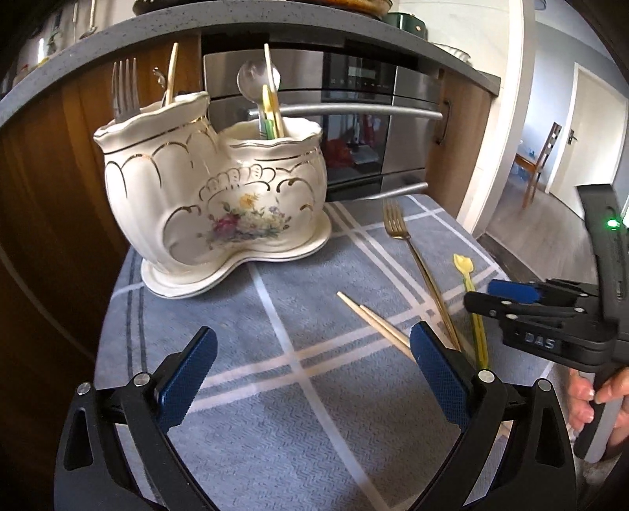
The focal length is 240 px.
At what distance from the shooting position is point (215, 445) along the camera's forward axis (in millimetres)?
107

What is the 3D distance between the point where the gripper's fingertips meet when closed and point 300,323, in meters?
0.050

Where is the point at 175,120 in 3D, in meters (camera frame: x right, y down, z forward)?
(-0.075, -0.075, 0.098)

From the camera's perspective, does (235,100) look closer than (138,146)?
No

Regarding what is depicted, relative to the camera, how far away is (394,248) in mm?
243

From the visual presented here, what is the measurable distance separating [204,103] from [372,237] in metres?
0.203

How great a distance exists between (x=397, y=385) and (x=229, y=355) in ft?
0.388

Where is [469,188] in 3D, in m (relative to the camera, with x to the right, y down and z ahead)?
(0.696, -0.323, 0.893)

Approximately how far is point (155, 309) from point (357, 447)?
0.189 meters

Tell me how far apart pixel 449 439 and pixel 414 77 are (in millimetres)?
635

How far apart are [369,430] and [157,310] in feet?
0.619

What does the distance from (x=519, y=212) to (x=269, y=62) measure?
2.132 m

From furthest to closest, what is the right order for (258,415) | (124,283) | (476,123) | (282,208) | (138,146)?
(476,123) > (124,283) > (282,208) > (258,415) > (138,146)

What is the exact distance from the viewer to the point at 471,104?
1.869 feet

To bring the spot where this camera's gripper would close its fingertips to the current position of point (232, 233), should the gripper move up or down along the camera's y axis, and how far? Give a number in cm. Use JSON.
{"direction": "up", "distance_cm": 5.4}

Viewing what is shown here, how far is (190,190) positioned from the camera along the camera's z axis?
0.124 m

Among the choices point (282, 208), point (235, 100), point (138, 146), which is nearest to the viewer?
point (138, 146)

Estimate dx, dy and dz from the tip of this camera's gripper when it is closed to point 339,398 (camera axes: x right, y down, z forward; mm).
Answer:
(16, 54, 6)

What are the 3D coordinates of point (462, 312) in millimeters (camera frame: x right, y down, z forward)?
(132, 47, 185)

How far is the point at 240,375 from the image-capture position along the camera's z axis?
0.474 feet

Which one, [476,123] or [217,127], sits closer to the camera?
[217,127]

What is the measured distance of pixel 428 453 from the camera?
0.103 meters

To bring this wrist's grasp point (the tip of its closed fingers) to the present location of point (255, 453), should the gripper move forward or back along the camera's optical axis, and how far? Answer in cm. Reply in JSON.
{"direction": "back", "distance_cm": 2.4}

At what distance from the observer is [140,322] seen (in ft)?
0.537

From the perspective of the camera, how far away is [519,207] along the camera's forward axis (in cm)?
148.3

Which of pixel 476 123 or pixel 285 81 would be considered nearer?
pixel 285 81

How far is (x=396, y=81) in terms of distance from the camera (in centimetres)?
39.7
